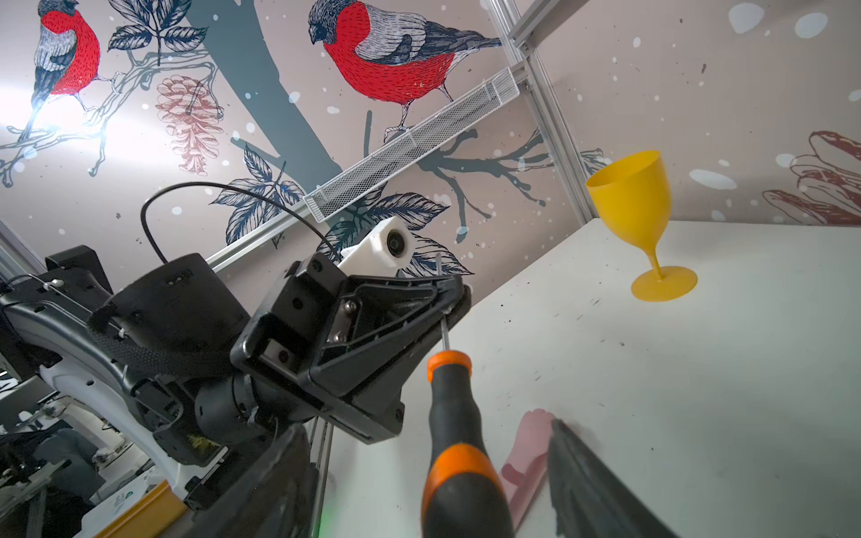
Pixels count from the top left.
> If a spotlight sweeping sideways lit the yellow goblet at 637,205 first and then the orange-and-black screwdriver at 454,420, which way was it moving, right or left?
left
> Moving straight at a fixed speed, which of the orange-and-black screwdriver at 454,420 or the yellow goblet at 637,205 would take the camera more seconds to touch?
the yellow goblet
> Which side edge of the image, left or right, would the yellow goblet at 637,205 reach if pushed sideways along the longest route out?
left
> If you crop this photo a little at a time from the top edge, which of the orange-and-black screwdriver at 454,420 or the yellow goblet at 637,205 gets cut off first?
the yellow goblet
